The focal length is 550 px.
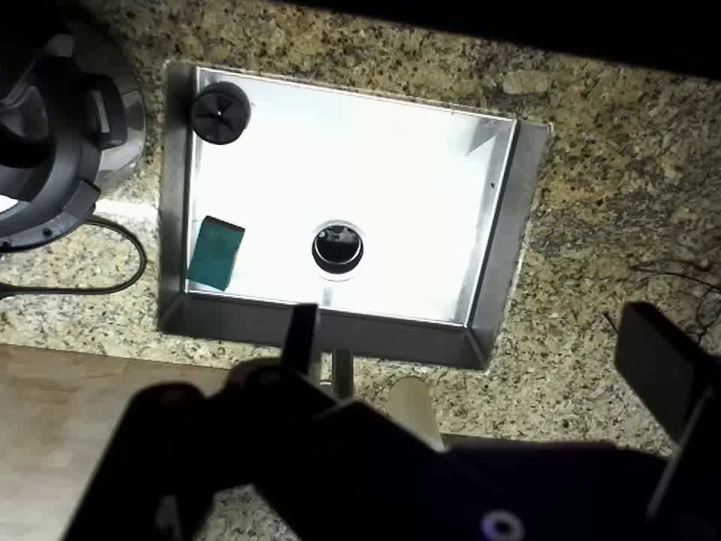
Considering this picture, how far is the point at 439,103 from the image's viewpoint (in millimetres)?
739

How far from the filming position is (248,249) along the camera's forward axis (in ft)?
3.172

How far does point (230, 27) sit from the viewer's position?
0.695m

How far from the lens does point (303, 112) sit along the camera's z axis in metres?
0.881

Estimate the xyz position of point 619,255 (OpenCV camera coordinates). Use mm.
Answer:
(388, -23, 819)

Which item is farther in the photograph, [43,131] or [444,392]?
[444,392]

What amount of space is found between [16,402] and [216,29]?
55.5 centimetres

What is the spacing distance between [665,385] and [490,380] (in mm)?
780

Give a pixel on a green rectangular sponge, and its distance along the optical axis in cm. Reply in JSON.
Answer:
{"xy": [216, 252], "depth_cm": 95.1}

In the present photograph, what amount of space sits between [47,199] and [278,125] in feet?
1.408

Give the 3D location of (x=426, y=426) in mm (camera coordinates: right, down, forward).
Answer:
(94, 220, 776)

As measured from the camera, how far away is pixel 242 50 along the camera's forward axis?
0.705m

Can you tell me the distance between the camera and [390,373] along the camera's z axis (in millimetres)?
888

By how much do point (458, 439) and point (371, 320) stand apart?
25.2 cm

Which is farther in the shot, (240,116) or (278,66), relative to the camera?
(240,116)

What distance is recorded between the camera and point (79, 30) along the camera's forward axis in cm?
59.7

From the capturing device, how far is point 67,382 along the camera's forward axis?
792 millimetres

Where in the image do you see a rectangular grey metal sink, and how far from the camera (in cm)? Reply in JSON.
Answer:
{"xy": [506, 226], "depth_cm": 87.5}

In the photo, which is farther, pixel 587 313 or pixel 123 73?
pixel 587 313
